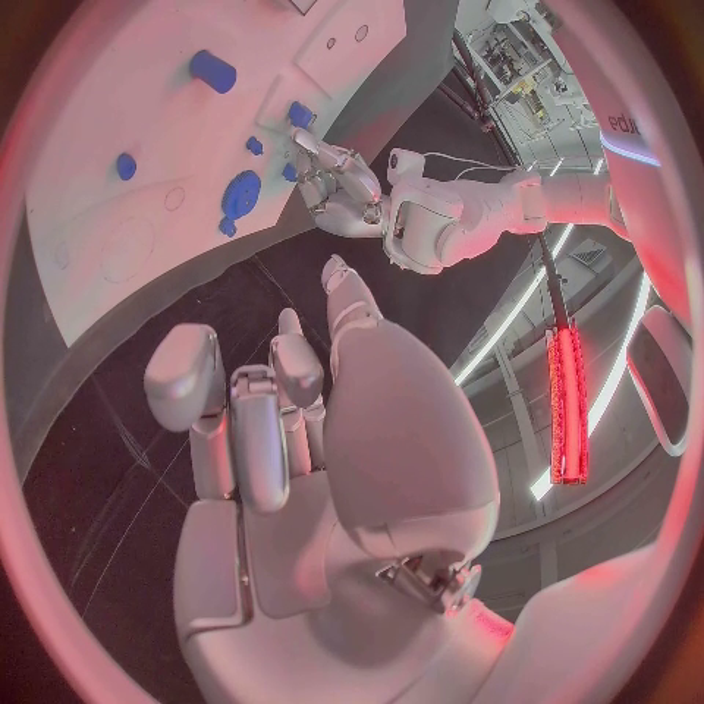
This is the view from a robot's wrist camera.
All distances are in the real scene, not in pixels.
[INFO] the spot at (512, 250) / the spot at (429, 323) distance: 81.3 cm
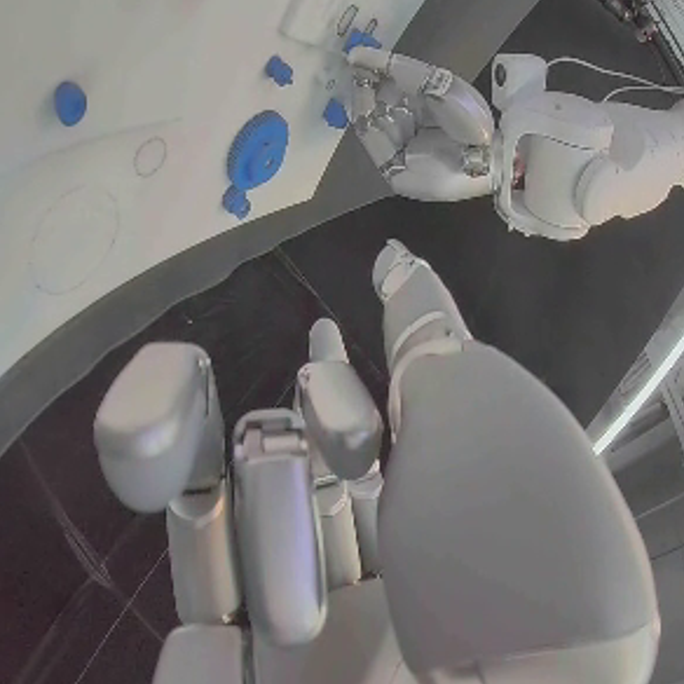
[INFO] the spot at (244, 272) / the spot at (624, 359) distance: 134.6 cm
